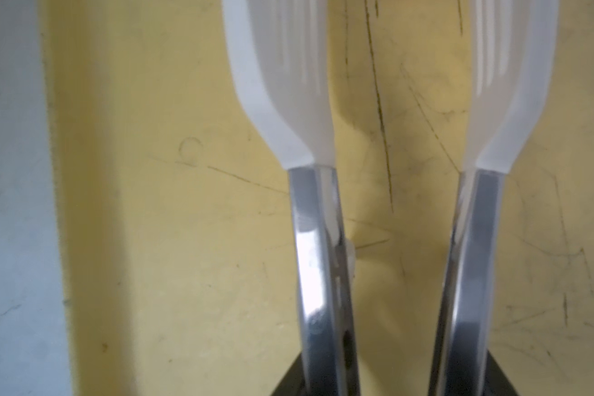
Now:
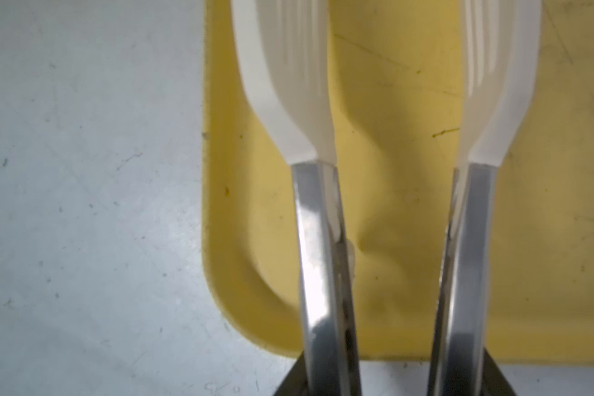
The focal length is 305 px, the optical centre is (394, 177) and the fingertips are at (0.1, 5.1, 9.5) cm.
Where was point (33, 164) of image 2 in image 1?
out of view
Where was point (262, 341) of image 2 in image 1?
out of view
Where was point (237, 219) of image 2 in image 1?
[122, 369]
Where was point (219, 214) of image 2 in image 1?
[94, 367]
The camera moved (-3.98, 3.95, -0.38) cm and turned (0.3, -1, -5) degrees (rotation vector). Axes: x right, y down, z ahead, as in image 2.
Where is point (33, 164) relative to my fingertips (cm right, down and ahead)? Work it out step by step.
In image 1: out of view, so can't triangulate
Estimated depth ~ 11.1 cm
Right of the camera = (x - centre x) * depth / focal length = (33 - 394) * 11.1 / 305 = -13.1 cm
Down from the camera = (y - centre y) * depth / focal length = (164 - 177) * 11.1 / 305 = -0.5 cm
Offset = (right, down, depth) - fingertips = (-13.1, -0.5, 11.1) - (0.1, 5.1, 9.5) = (-13.2, -5.6, 1.6) cm
Between the fingers? no
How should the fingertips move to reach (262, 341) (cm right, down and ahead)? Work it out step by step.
In image 1: out of view, so can't triangulate
Estimated depth ~ 10.5 cm
Right of the camera ~ -4.5 cm
Down from the camera ~ 5.3 cm
Offset = (right, down, depth) - fingertips = (-4.5, 5.3, 10.5) - (0.1, 5.1, 9.5) = (-4.6, 0.2, 1.0) cm
Between the fingers? maybe
